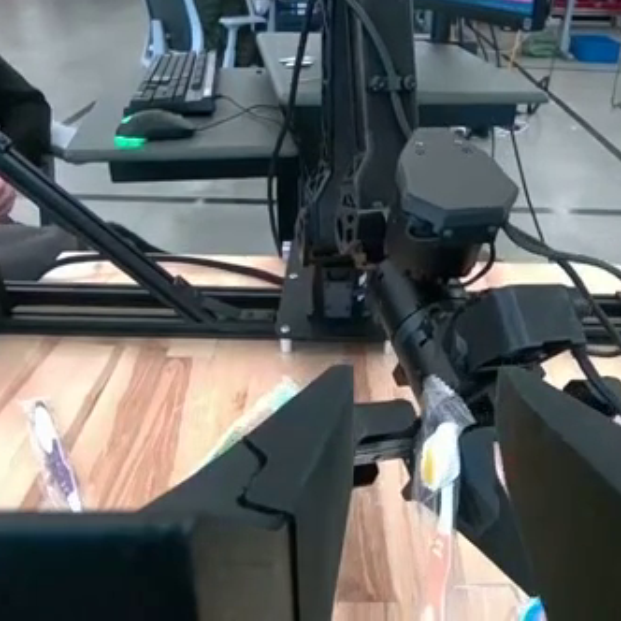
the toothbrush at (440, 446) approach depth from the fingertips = 13.9 centimeters.
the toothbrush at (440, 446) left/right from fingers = Right by 2.2 centimeters.
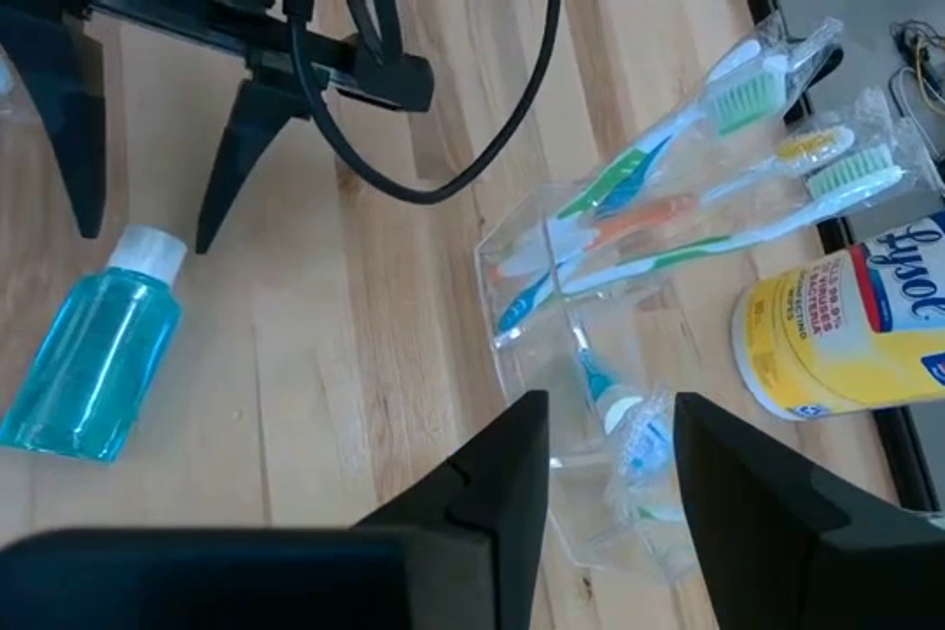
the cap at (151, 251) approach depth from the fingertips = 12.3 centimeters.
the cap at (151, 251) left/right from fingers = Left by 17.3 centimeters.
